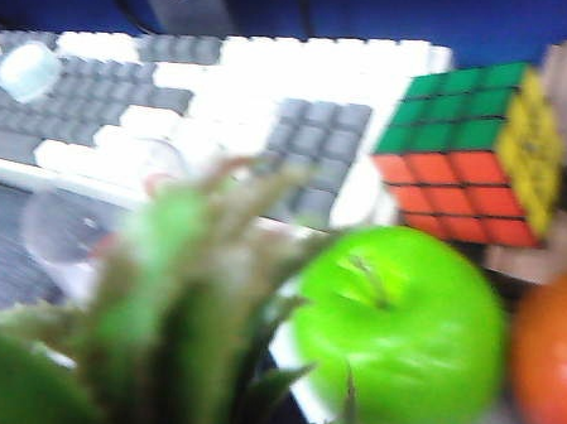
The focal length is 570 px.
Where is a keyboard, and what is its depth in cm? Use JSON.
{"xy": [280, 100], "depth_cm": 34.3}
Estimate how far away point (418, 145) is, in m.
0.250
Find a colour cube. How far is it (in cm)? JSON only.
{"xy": [469, 153], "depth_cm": 23.2}
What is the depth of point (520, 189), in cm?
23.3
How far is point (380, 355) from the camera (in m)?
0.203
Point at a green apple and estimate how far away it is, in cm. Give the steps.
Pixel: (400, 312)
Edge pixels: (294, 332), (504, 332)
Apparent size = 504 − 294 = 210 px
True size ≈ 7.6 cm
Distance from the camera = focal length × true size ÷ apparent size = 570 × 7.6 ÷ 210 = 20.6 cm
